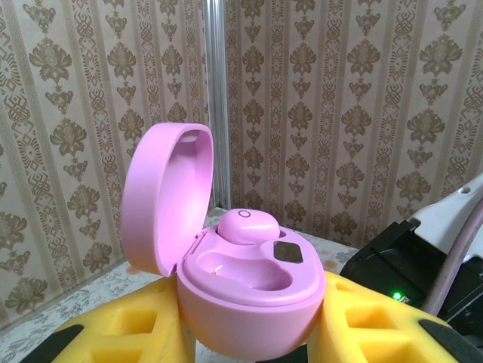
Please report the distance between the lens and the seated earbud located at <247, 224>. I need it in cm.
approx. 9.4 cm

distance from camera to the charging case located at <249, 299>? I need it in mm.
approx. 61 mm

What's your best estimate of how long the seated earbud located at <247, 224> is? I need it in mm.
approx. 20 mm

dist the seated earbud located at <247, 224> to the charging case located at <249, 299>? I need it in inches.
approx. 1.4 in

